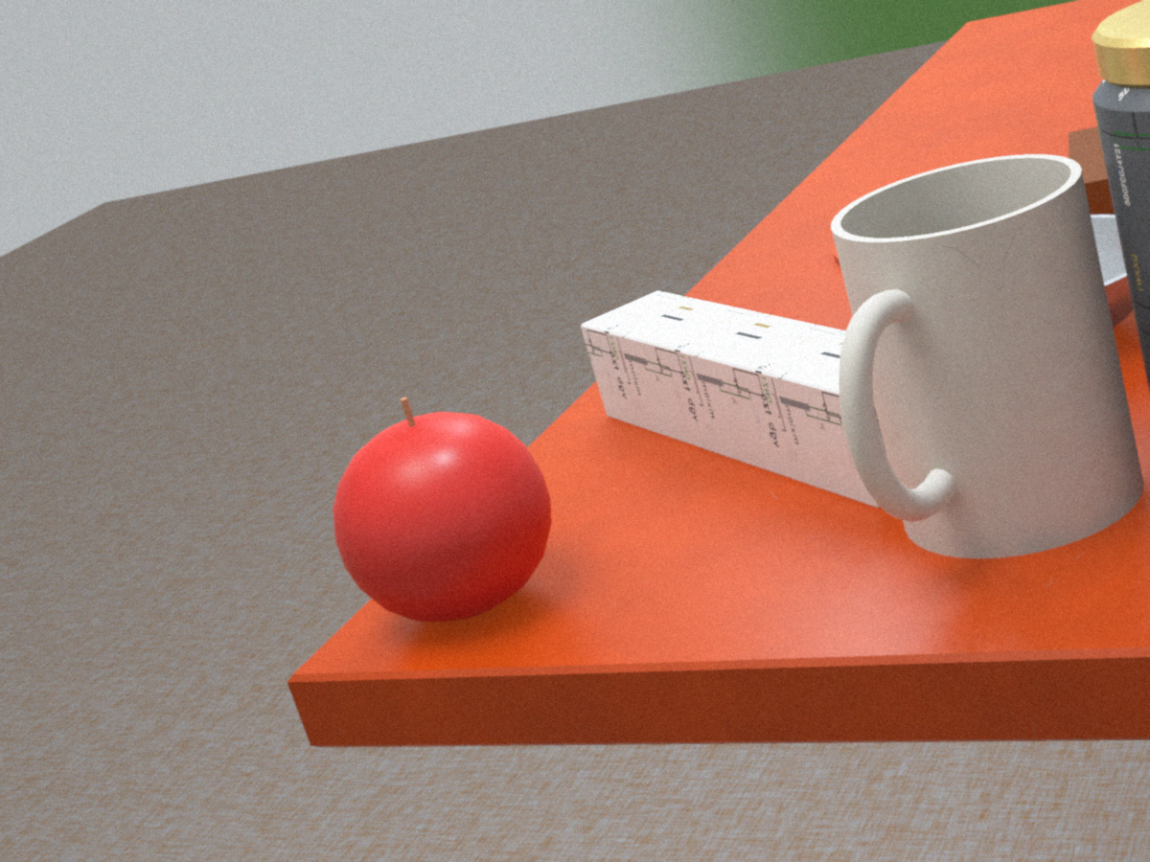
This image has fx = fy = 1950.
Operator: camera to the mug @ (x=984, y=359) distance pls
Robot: It's 58.8 centimeters away.
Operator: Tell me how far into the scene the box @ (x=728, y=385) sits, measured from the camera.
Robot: Roughly 73.2 centimeters.
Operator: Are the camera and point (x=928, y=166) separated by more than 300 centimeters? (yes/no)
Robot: No
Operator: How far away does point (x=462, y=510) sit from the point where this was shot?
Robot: The depth is 64.6 centimeters.
